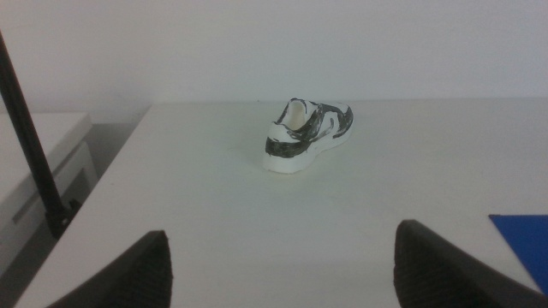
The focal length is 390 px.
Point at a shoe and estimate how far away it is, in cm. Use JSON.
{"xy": [306, 135], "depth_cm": 43.9}
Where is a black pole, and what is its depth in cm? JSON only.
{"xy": [31, 140], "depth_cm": 41.1}
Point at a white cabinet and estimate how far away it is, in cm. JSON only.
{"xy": [31, 186], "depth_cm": 45.5}
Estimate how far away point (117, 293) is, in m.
0.079
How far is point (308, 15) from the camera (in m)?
0.566
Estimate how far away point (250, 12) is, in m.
0.567
